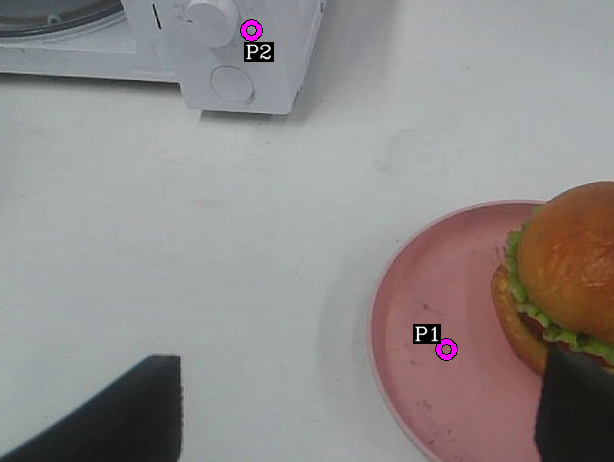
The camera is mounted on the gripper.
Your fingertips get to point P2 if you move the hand 7.4 cm left, 5.3 cm up and 39.2 cm forward.
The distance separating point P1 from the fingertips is 27.7 cm.
